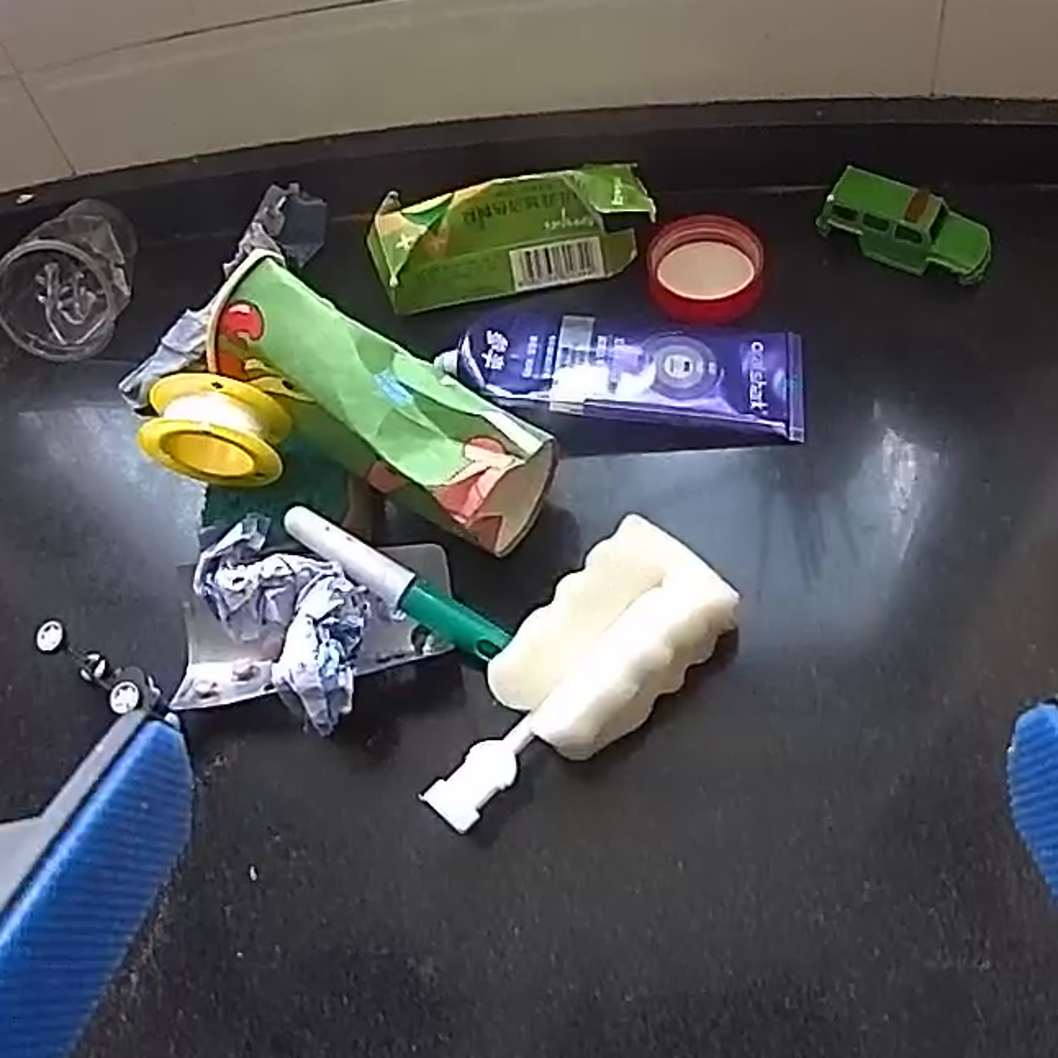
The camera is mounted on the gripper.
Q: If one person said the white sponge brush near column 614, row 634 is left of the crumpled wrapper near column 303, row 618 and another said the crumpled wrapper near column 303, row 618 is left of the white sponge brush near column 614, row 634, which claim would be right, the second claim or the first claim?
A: the second claim
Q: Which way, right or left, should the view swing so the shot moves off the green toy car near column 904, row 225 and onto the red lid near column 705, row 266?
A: left
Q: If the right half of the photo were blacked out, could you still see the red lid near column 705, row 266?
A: no
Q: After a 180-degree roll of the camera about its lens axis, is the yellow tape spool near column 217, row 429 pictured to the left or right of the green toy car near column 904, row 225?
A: right
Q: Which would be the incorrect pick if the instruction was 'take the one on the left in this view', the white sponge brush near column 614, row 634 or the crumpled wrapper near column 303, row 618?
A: the white sponge brush
